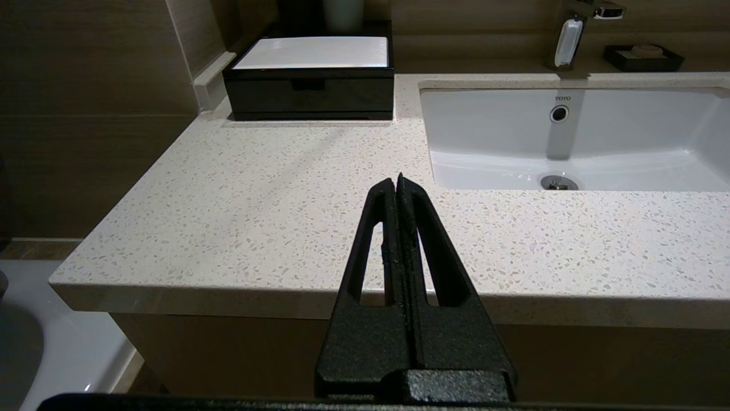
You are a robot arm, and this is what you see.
camera range to the sink @ (673,131): 61.0 centimeters
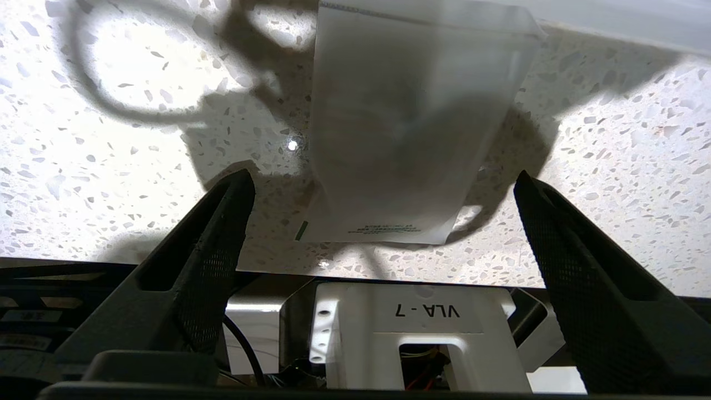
camera range to pixel (525,188): 13.1 centimeters
